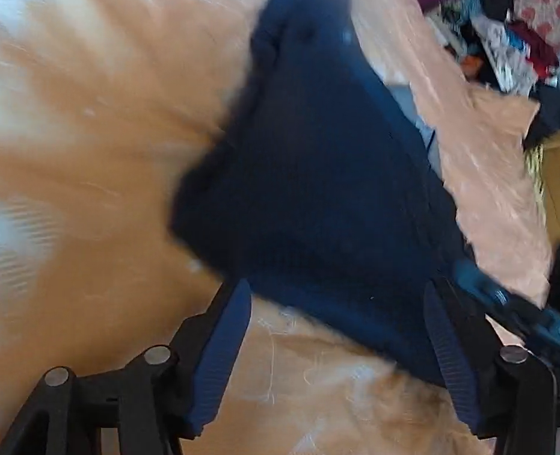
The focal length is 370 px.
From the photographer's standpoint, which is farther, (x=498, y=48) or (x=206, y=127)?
(x=498, y=48)

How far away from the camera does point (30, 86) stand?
120 millimetres

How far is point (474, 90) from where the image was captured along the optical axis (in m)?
1.33

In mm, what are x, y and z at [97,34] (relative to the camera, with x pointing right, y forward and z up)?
(-91, 144, 87)

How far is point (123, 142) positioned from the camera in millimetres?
154

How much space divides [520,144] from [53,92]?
66.46 inches

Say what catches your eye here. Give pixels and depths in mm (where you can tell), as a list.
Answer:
- navy garment (309, 185)
- orange bedspread (44, 89): 126 mm

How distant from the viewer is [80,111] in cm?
13.9

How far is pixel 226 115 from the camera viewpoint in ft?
0.67

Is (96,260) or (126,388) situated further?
(96,260)

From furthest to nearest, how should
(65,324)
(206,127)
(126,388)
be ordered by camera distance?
(206,127), (65,324), (126,388)

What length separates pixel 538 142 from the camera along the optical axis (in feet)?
4.78

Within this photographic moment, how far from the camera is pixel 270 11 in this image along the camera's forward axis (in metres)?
0.26

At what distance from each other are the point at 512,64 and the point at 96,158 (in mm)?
1812

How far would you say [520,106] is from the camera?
51.64 inches

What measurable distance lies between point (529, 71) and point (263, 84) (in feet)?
5.79

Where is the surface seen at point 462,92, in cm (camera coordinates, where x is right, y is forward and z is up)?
(63.8, 113.5, 47.2)

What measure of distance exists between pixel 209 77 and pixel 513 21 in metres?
1.85
